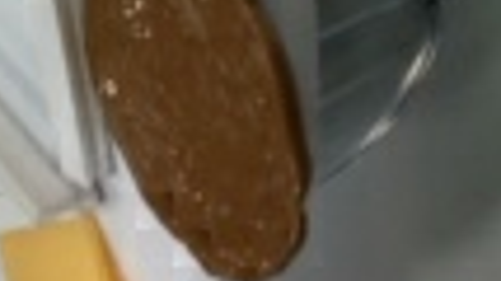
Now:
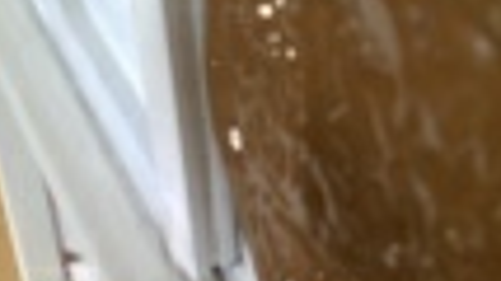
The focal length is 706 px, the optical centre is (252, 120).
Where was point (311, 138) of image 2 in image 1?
[163, 78]
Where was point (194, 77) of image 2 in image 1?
[77, 52]
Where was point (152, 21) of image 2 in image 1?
[47, 18]
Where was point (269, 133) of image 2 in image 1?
[136, 80]
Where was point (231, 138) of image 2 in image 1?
[108, 87]
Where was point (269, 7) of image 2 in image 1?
[132, 10]
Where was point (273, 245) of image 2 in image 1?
[143, 147]
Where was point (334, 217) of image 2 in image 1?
[180, 118]
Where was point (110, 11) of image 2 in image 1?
out of view
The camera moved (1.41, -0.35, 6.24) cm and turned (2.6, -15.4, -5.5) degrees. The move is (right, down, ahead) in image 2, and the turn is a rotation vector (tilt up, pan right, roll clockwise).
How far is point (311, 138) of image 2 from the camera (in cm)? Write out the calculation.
In image 1: (163, 78)
Lens distortion: small
Corrected for the turn = (163, 78) rotated by (-2.6, 15.4, 5.5) degrees = (357, 111)
Parallax in x = 357 - 311 = 46 px
Pixels from centre = 357 - 252 = 105 px
Depth = (focal length * move right - pixels from centre * move ahead) / parallax = (706 * 1.41 - 105 * 6.24) / 46 = (995.46 - 655.2) / 46 = 340.26 / 46 = 7.4 cm
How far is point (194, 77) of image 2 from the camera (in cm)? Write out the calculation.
In image 1: (77, 52)
Lens distortion: small
Corrected for the turn = (77, 52) rotated by (-2.6, 15.4, 5.5) degrees = (276, 79)
Parallax in x = 276 - 194 = 82 px
Pixels from centre = 276 - 252 = 24 px
Depth = (focal length * move right - pixels from centre * move ahead) / parallax = (706 * 1.41 - 24 * 6.24) / 82 = (995.46 - 149.76) / 82 = 845.7 / 82 = 10.3 cm
